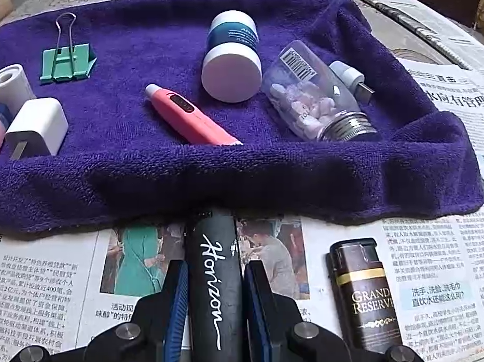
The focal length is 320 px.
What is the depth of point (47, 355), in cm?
6.7
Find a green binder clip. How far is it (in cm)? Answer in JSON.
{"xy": [63, 64], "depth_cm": 21.0}
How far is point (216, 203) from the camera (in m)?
0.134
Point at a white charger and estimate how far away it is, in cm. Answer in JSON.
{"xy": [37, 130], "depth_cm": 14.3}
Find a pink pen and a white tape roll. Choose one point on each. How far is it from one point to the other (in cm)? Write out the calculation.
Pink pen: at (178, 111), depth ≈ 16.3 cm
White tape roll: at (8, 86), depth ≈ 16.8 cm
Gap across the image ≈ 11.9 cm
Depth gap = 16.8 - 16.3 = 0.5 cm
Total distance = sqrt(gap across the image^2 + depth gap^2) = sqrt(11.9^2 + 0.5^2) = 11.9 cm
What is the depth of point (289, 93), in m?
0.169
